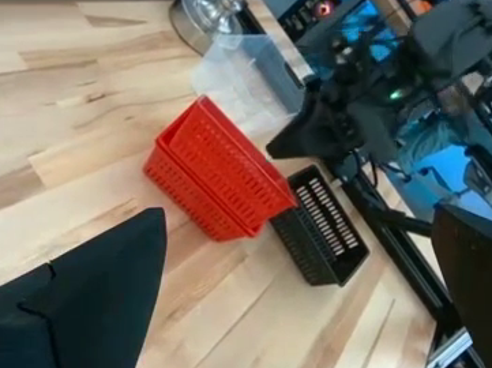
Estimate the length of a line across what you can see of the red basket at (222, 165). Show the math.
Physical size ≈ 14.6 cm
Opposite edges: (168, 127), (264, 222)
Size in the image = √((264 − 168)² + (222 − 127)²) = 135 px
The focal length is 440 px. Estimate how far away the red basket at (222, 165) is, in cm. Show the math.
Depth = focal length × physical size ÷ size in the image = 440 × 14.6 ÷ 135 = 47.6 cm
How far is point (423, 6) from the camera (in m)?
2.145
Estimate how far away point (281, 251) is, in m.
0.601
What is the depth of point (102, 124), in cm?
50.0
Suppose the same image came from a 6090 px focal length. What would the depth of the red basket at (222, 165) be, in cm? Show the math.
Depth = focal length × physical size ÷ size in the image = 6090 × 14.6 ÷ 135 = 658.6 cm
